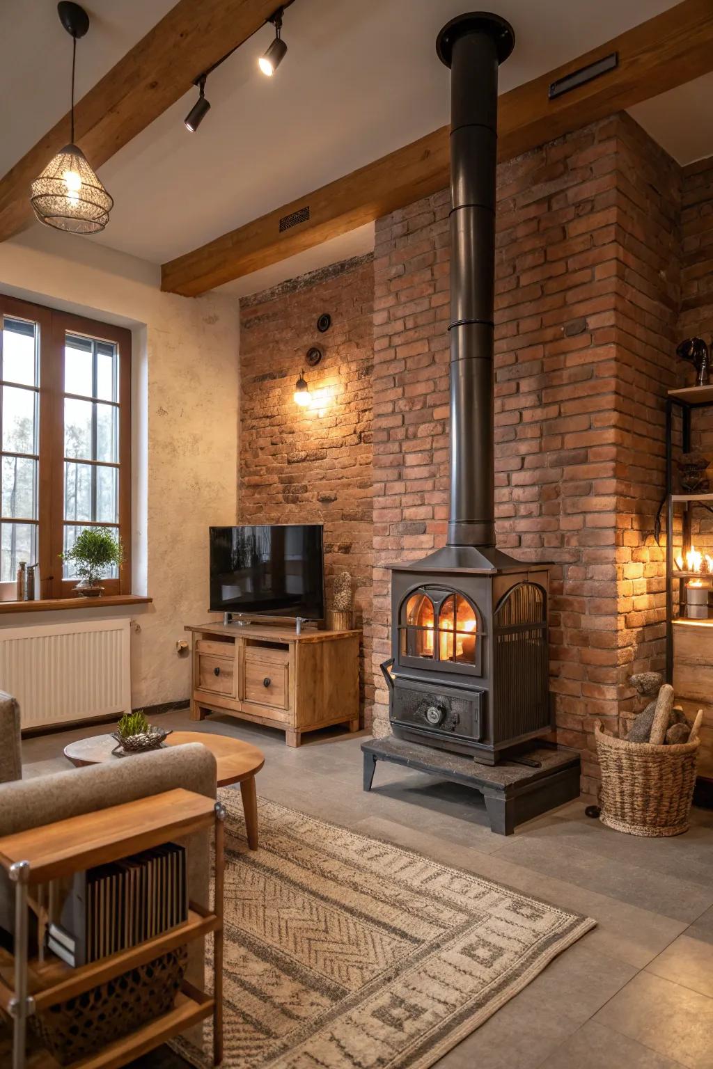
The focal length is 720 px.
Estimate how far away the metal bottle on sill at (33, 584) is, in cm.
441.8
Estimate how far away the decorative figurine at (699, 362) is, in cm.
337.5
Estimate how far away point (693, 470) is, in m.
3.367
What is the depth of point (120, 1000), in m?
1.367
